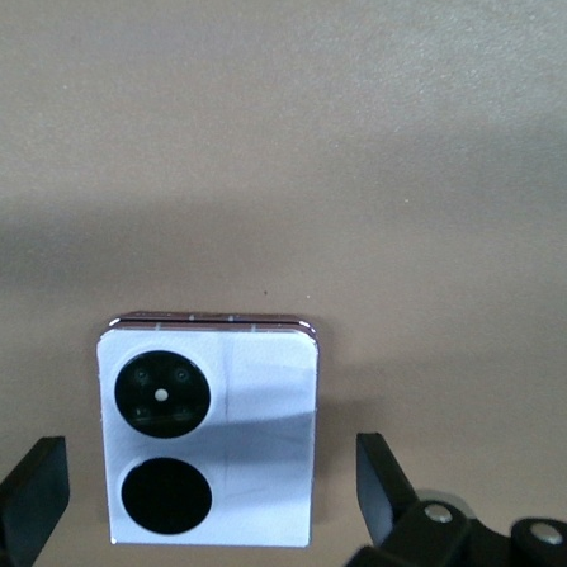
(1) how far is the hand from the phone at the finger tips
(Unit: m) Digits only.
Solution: 0.015
